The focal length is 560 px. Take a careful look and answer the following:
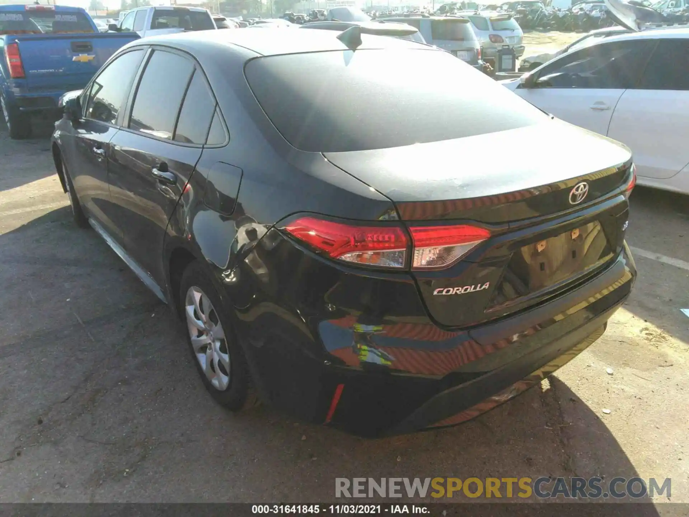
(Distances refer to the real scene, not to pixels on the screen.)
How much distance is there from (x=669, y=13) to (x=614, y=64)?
396 inches

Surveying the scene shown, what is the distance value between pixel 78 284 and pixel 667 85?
514 cm

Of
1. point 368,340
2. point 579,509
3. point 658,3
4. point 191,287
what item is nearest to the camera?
point 368,340

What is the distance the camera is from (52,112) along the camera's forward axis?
380 inches

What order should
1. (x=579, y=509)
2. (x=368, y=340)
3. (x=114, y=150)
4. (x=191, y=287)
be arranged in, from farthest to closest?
(x=114, y=150)
(x=191, y=287)
(x=579, y=509)
(x=368, y=340)

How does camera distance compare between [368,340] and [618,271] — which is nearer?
[368,340]

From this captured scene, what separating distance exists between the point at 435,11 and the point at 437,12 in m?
2.50

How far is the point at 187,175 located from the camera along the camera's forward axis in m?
2.50

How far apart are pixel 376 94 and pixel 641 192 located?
4.45m

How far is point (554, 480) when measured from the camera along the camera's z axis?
233cm

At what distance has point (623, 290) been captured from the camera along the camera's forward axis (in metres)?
2.42

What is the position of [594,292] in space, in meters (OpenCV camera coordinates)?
(1.02, 0.14, 2.27)

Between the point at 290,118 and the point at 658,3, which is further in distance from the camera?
the point at 658,3

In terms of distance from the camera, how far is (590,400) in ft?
9.09

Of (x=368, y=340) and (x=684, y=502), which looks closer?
(x=368, y=340)

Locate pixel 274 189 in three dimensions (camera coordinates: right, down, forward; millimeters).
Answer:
(-253, -250, 2002)

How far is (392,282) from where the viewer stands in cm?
177

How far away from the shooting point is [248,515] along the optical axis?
2195mm

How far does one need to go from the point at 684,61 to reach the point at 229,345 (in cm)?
465

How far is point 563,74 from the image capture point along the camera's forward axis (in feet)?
18.7

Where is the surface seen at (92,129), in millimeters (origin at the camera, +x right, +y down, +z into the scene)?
(-1727, -888, 3809)

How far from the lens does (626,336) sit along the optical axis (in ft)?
10.8

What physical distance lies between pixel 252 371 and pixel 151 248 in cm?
115
